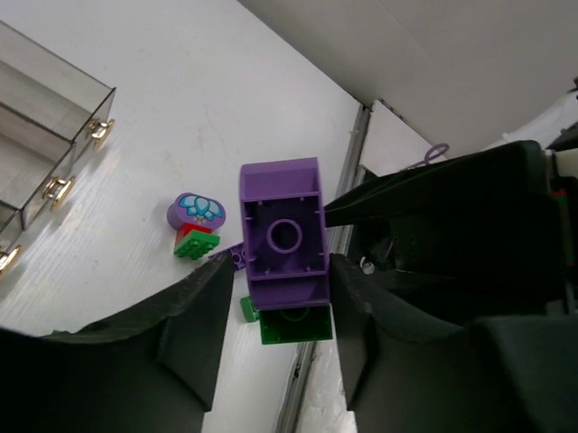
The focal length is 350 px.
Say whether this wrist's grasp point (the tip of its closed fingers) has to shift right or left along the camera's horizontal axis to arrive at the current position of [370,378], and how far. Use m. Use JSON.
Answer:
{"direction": "right", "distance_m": 0.022}

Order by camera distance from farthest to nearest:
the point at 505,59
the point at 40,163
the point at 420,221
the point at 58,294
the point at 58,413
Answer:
the point at 505,59, the point at 40,163, the point at 58,294, the point at 420,221, the point at 58,413

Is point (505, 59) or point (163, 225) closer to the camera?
point (163, 225)

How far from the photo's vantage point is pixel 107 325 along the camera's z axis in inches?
2.98

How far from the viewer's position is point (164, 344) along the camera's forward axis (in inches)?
2.91

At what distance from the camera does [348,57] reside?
69.4 cm

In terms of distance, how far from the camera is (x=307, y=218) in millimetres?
136

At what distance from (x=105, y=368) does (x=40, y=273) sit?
0.355 meters

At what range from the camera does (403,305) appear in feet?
0.289

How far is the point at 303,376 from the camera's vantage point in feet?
1.491

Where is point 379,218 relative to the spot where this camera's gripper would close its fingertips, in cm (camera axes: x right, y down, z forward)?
(4.9, -1.8, 2.3)

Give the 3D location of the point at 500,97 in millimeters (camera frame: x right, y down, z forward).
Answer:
(403, -239, 675)

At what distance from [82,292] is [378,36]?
2.061ft

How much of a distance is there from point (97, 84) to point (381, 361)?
0.413 m

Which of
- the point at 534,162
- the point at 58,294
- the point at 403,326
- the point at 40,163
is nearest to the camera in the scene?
the point at 403,326

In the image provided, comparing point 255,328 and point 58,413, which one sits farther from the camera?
point 255,328

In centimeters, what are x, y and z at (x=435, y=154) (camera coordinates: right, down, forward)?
(32.9, -15.2, 80.3)

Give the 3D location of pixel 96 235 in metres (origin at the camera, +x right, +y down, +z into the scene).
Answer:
(-0.207, 0.015, 0.372)

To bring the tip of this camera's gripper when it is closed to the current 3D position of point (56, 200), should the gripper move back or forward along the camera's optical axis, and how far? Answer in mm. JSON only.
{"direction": "forward", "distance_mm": 176}

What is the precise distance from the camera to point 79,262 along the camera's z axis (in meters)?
0.356

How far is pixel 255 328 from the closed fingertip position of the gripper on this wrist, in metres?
0.314

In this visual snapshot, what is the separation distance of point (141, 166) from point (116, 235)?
0.302ft

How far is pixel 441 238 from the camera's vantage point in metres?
0.185

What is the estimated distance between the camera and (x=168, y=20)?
51.6 cm

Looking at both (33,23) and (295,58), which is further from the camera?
(295,58)

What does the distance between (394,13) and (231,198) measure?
438 mm

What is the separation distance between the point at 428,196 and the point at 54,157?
37.6 cm
